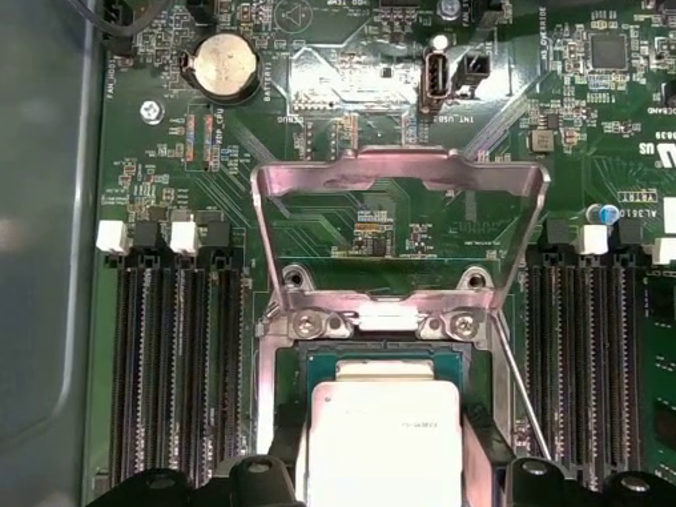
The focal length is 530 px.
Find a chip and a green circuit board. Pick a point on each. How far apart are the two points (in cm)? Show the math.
Chip: pixel (606, 47), depth: about 17.0 cm
Green circuit board: pixel (571, 100), depth: about 16.9 cm
Offset across the image: about 2.1 cm
Depth offset = 17.0 - 16.9 = 0.1 cm
Straight-line distance = sqrt(offset across the image^2 + depth offset^2) = sqrt(2.1^2 + 0.1^2) = 2.1 cm
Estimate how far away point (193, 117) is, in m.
0.17
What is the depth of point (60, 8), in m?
0.15
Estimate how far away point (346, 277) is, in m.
0.16
